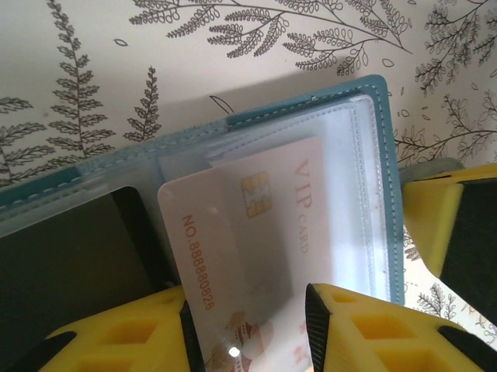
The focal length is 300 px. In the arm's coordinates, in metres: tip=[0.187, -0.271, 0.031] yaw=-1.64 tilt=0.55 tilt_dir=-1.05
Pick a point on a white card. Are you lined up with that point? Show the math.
White card: pixel (248, 225)
Where the gripper would land: (256, 297)
Gap right in the image ≈ -0.005 m
Gap up in the image ≈ 0.026 m
Image right, in the arm's axes = (cos(yaw), sin(yaw)) = (cos(-1.64), sin(-1.64)) = (-0.069, -0.998)
Image up, in the arm's axes = (-sin(yaw), cos(yaw)) = (0.998, -0.069)
Move = gap right × image right + gap up × image up = -0.005 × (-0.069, -0.998) + 0.026 × (0.998, -0.069) = (0.026, 0.003) m
New position = tip + move = (0.187, -0.271) + (0.026, 0.003) = (0.213, -0.268) m
Distance to move = √(0.026² + 0.003²) = 0.026 m
Lined up (within 0.02 m)? 0.026 ≥ 0.02, so no
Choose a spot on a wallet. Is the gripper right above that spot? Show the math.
Wallet: pixel (349, 155)
Where the gripper would land: (256, 297)
Gap right in the image ≈ 0.039 m
Gap up in the image ≈ 0.043 m
Image right, in the arm's axes = (cos(yaw), sin(yaw)) = (cos(-1.64), sin(-1.64)) = (-0.069, -0.998)
Image up, in the arm's axes = (-sin(yaw), cos(yaw)) = (0.998, -0.069)
Move = gap right × image right + gap up × image up = 0.039 × (-0.069, -0.998) + 0.043 × (0.998, -0.069) = (0.040, -0.042) m
New position = tip + move = (0.187, -0.271) + (0.040, -0.042) = (0.227, -0.313) m
Distance to move = √(0.040² + (-0.042)²) = 0.058 m
Lined up (within 0.02 m)? 0.058 ≥ 0.02, so no
